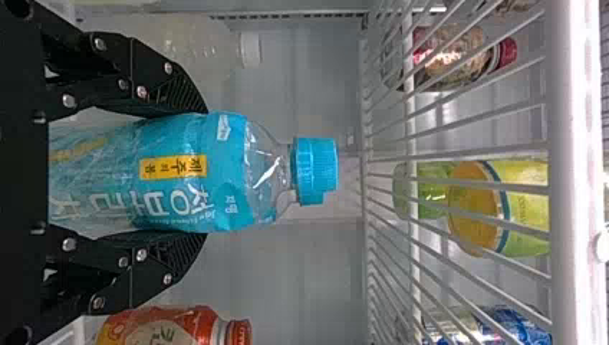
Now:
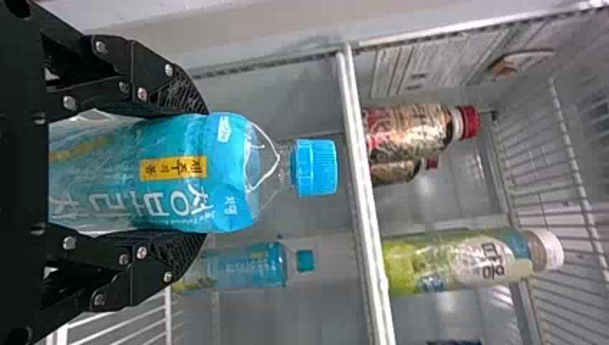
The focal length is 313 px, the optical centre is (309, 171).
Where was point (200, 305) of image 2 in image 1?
hidden
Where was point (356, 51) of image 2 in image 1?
out of view
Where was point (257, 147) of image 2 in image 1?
moved
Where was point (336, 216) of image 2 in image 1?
[340, 135]
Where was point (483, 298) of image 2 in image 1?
hidden
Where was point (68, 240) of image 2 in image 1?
on the gripper
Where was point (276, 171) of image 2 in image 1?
moved
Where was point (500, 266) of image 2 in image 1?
out of view
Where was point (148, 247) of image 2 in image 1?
on the gripper
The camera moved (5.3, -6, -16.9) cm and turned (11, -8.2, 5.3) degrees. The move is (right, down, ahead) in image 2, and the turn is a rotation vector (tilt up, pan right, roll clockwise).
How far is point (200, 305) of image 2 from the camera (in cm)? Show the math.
Same point in image 1: hidden, so can't triangulate
Estimated depth ≈ 56.4 cm
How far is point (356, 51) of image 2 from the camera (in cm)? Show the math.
Same point in image 1: out of view, so can't triangulate
Estimated depth ≈ 34.1 cm
